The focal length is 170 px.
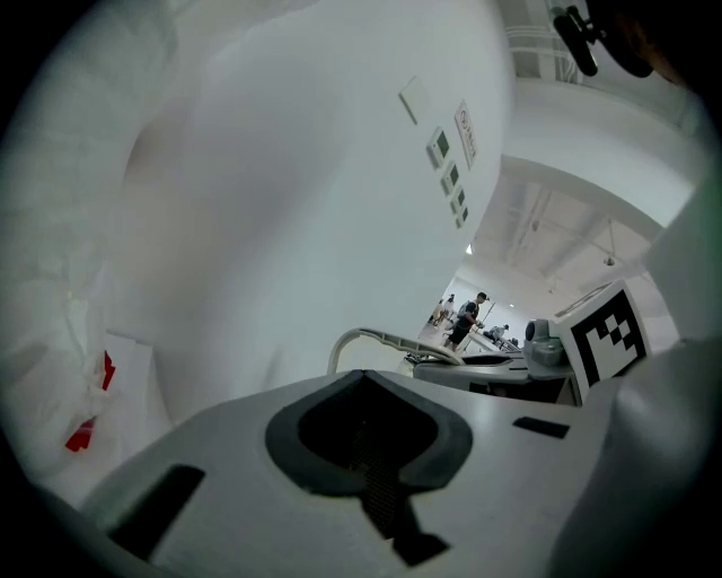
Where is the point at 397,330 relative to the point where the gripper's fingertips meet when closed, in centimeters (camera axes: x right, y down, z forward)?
(16.9, 14.1, 65.5)

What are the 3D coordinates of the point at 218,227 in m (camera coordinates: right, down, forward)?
(-0.181, -0.078, 0.175)

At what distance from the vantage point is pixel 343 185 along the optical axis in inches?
10.53

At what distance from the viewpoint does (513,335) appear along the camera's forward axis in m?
3.961

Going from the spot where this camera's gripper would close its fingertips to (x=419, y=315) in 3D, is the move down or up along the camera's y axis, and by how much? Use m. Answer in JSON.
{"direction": "down", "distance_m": 0.094}

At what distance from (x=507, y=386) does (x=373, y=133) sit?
39.4cm

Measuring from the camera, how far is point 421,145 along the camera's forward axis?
330 mm

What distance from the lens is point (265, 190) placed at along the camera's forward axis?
19.4cm

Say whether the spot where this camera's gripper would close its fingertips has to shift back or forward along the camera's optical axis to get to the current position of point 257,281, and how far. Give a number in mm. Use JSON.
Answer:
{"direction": "forward", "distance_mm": 137}

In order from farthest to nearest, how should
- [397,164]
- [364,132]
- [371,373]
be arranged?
1. [397,164]
2. [364,132]
3. [371,373]

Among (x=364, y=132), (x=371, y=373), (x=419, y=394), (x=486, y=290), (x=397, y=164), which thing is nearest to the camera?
(x=419, y=394)

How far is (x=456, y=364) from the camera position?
0.129 meters

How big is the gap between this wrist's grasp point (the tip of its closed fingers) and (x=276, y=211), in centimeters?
23.3

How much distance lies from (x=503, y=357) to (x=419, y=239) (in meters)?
0.454

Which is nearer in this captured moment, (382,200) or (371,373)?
(371,373)

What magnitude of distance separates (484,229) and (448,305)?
2417mm

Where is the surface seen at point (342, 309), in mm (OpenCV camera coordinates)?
(-43, 55, 426)

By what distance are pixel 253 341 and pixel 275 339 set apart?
0.154 feet

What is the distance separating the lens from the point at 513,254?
11.857ft

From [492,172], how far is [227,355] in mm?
1431

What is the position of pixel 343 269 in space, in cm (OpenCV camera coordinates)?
(-3.4, -4.1, 36.2)

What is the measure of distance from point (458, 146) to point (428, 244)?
36.4 cm

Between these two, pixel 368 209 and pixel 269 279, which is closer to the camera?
pixel 269 279

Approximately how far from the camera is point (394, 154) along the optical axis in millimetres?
298

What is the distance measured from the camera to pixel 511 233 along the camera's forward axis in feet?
10.260

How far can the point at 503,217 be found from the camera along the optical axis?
2936 mm

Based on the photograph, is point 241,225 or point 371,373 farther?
point 241,225
